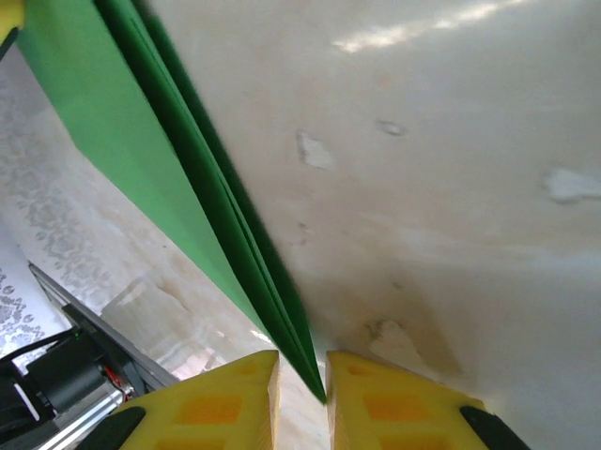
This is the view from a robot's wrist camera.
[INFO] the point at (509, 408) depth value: 63 millimeters
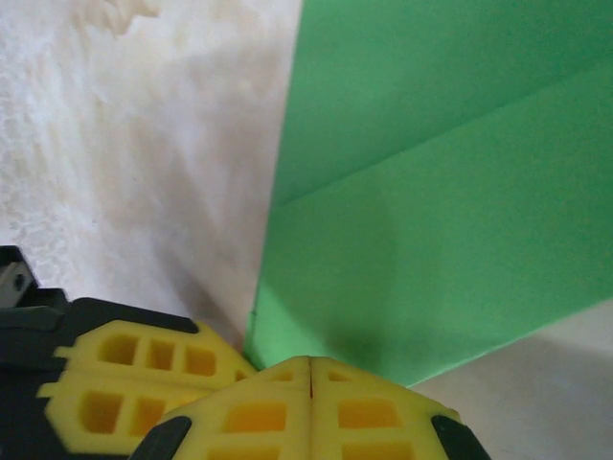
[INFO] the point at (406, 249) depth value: 80 millimeters
